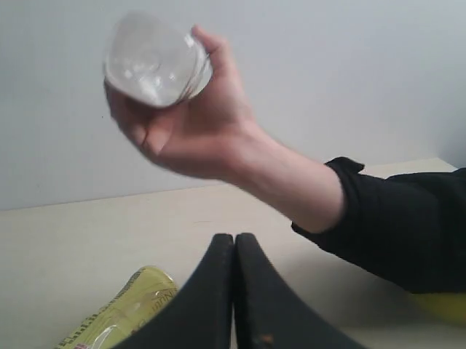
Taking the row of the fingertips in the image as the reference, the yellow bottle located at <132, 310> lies below it.
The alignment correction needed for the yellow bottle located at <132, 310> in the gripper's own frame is 3.7 inches left and 7.1 inches down.
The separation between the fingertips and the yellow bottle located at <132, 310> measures 10.5 inches.
